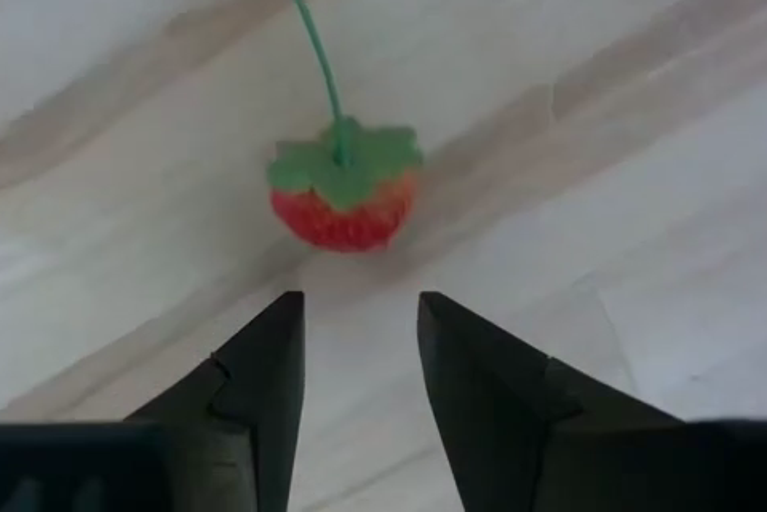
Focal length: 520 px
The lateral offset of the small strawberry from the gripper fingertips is 0.6cm left.
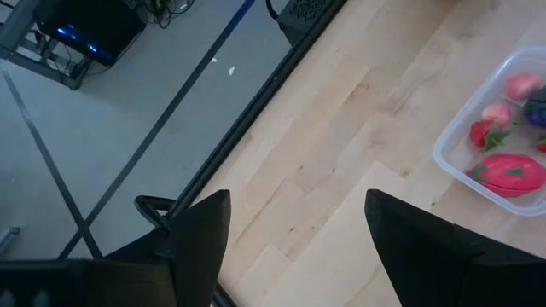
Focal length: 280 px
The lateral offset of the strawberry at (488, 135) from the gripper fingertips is 23.9cm right.
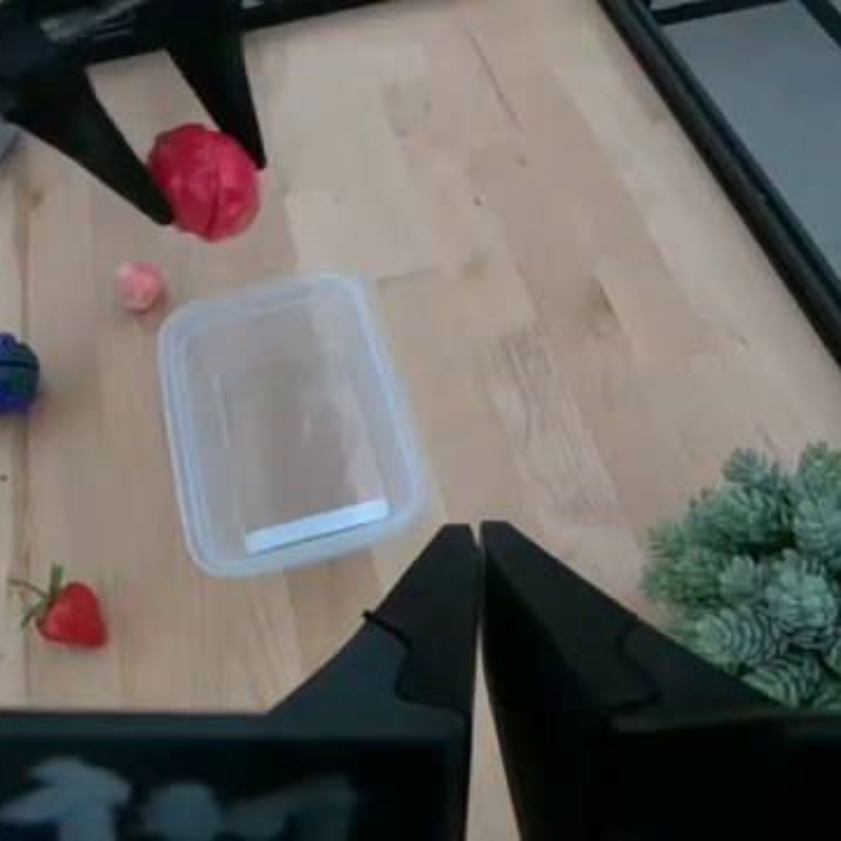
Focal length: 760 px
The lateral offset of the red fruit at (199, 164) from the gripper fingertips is 9.1cm left.
